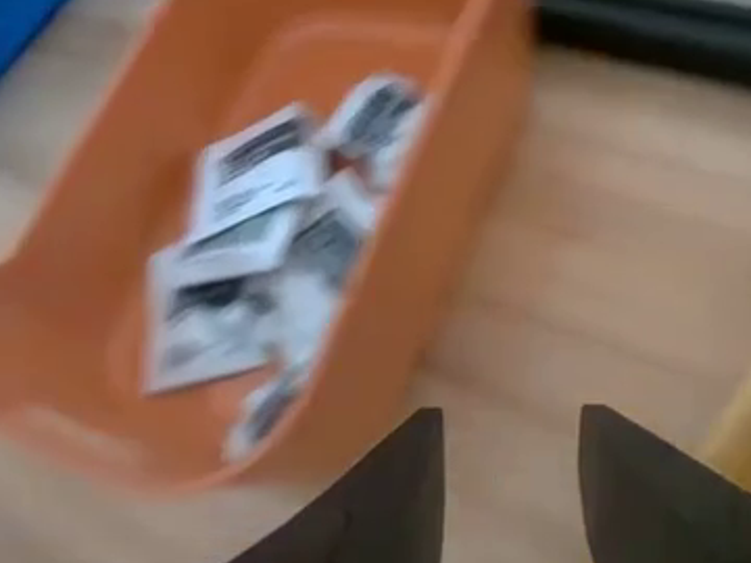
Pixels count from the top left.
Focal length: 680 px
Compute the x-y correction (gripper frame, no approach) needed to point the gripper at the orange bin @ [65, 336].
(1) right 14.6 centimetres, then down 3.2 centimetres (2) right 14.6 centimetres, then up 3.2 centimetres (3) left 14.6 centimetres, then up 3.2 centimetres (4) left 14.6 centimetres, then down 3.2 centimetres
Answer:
4
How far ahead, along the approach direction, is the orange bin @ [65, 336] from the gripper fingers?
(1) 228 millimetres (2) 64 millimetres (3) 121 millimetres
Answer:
3
